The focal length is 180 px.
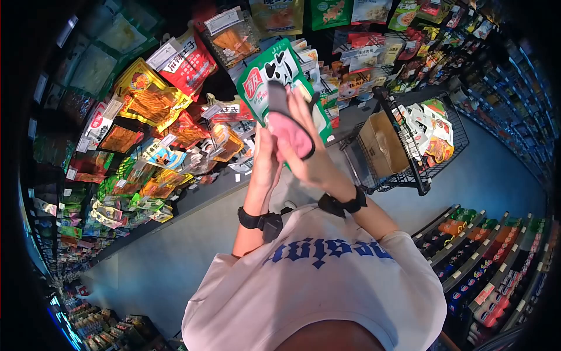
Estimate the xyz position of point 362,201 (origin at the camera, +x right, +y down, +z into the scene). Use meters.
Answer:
(0.142, 0.045, 0.346)

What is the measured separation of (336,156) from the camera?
1.543m

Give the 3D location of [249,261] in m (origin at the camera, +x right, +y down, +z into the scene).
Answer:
(-0.087, 0.162, 0.324)

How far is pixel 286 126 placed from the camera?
10.42 inches

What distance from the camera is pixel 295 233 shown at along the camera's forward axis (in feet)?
1.302

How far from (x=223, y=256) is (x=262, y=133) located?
0.952 ft

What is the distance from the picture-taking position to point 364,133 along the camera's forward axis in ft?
2.922

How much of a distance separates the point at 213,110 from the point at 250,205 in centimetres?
38.6

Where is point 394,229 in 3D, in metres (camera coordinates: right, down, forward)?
(0.249, 0.121, 0.380)

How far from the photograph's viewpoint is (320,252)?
295 mm

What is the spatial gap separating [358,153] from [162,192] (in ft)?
5.391

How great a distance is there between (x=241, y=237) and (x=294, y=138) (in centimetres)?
23.9

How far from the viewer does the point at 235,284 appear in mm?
244

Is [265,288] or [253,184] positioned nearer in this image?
[265,288]

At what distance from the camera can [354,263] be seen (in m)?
0.245

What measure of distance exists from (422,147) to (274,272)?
0.936 m

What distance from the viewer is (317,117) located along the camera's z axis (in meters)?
0.368

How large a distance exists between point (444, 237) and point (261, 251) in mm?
1472

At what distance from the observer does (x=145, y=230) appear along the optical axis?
1.556m
